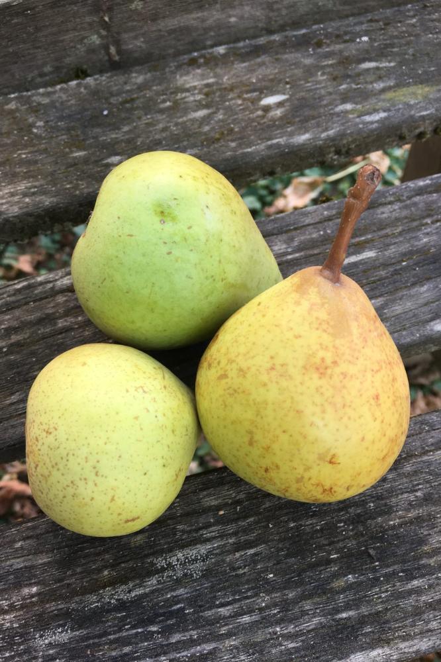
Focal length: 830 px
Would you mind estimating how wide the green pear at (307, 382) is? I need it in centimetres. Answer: Around 7 cm across.
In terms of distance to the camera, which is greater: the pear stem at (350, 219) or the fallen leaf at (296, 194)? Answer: The fallen leaf, by depth.
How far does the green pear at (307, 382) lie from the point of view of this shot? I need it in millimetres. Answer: I'd estimate 257 mm.
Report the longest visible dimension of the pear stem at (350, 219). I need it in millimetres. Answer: Probably 38 mm.
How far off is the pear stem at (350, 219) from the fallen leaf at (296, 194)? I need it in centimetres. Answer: About 24 cm.
